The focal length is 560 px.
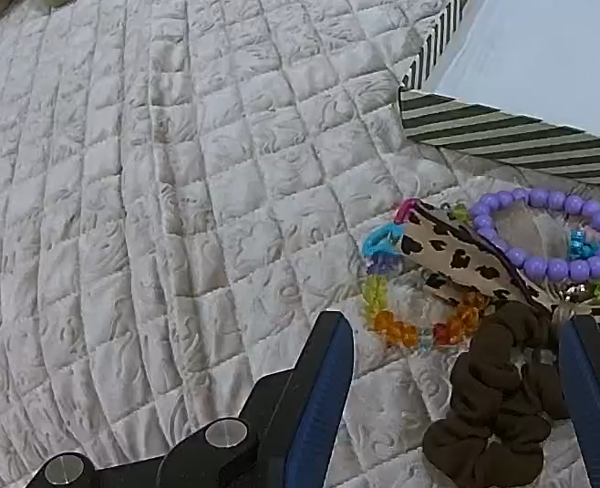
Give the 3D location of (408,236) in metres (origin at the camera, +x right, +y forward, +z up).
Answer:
(0.043, 0.223, 0.003)

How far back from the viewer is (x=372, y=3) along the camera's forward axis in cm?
38.4

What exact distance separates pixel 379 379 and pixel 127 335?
124 millimetres

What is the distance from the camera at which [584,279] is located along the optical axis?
203mm

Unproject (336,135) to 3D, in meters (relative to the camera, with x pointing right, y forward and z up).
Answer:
(0.019, 0.308, 0.060)

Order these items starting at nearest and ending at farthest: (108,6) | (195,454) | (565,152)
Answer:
(195,454), (565,152), (108,6)

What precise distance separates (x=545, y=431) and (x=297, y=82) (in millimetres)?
251

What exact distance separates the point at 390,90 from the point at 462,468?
220mm

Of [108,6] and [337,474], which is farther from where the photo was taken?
[108,6]

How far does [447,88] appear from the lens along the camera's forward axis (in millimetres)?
305

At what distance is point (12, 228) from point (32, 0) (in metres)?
0.338

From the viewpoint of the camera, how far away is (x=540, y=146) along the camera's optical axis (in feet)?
0.796

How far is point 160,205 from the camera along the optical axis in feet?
0.985

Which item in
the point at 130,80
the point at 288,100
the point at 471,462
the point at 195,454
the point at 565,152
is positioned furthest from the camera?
the point at 130,80

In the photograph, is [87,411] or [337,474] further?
[87,411]

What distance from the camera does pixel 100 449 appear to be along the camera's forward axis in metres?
0.251

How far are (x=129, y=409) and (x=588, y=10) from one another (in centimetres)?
37.0

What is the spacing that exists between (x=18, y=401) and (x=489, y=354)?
0.243 metres

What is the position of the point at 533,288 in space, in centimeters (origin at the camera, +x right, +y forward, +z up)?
(9.0, 20.5, -1.8)

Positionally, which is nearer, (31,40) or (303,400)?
(303,400)

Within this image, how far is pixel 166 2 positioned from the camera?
43.5cm

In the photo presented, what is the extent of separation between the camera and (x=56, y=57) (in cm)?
43.6

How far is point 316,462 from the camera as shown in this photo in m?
0.090
